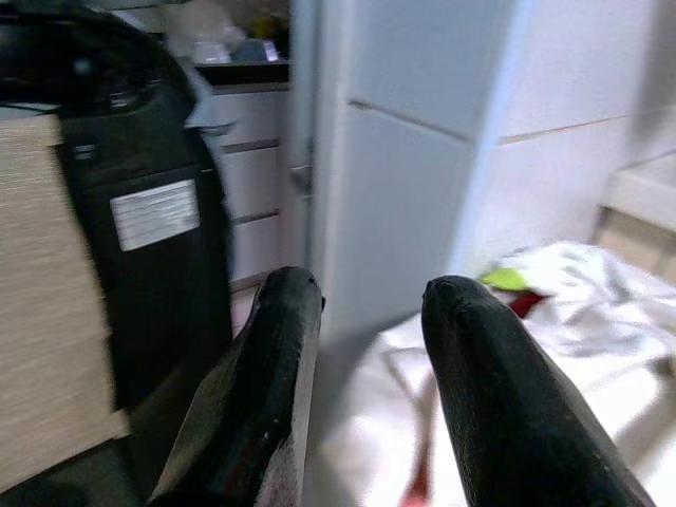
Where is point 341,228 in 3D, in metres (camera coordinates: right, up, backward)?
(0.003, 0.018, -0.374)

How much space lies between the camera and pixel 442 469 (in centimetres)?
19.0

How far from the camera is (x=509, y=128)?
0.24 meters

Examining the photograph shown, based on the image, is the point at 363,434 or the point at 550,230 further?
the point at 550,230

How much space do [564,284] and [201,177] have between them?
30.0cm

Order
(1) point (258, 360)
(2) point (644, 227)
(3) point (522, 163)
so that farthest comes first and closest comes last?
(2) point (644, 227) → (3) point (522, 163) → (1) point (258, 360)

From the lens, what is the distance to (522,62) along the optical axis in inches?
8.64

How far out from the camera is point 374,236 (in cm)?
34.0

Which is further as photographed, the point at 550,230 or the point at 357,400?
the point at 550,230

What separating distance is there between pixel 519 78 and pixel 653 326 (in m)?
0.16

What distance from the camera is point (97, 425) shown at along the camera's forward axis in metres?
0.39

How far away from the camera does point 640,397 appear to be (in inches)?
8.47

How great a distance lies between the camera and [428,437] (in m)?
0.20

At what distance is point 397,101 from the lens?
28.3 centimetres

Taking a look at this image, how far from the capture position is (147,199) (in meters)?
0.34

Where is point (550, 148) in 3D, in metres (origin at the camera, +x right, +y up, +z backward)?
(0.142, 0.067, -0.283)

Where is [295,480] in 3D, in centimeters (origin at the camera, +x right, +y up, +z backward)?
(-0.6, -3.5, -6.4)

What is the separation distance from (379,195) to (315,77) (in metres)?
0.10

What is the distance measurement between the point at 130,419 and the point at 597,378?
39.9 centimetres

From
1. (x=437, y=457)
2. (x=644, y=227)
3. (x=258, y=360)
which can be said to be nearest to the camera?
(x=258, y=360)

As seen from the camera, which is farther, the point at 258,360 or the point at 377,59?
the point at 377,59

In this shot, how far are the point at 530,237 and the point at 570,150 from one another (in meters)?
0.07

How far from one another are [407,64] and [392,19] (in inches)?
1.18
